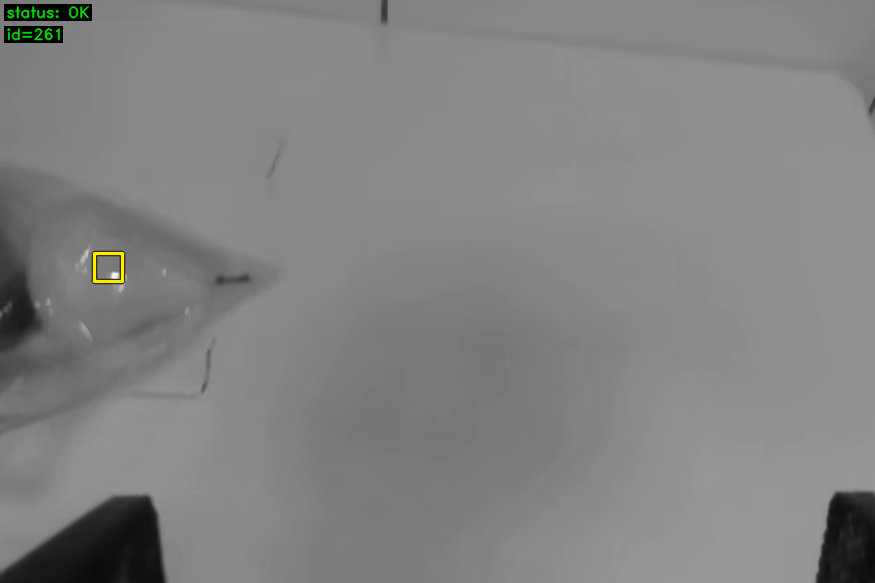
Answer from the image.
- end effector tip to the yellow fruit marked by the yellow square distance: 38.1 centimetres.
